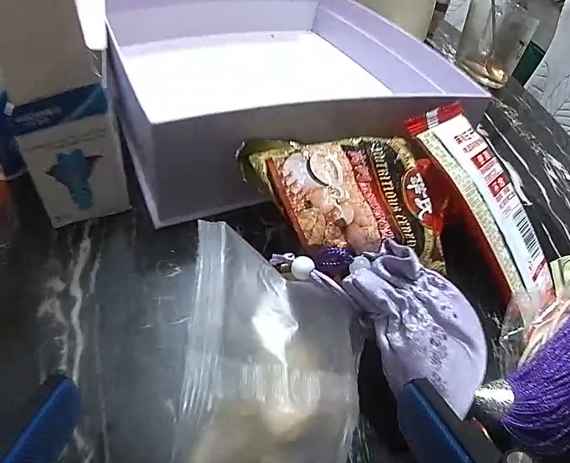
closer to camera (the spot at pixel (484, 310) vs the spot at pixel (62, 116)): spot at pixel (62, 116)
distance from camera to the spot at pixel (363, 458) (cm): 13
the spot at pixel (47, 193) depth value (cm): 15
the spot at pixel (223, 187) distance to camera (cm): 18
true distance the spot at pixel (223, 187) to the spot at pixel (47, 193) (cm): 8
the spot at pixel (361, 295) z-depth (cm): 13
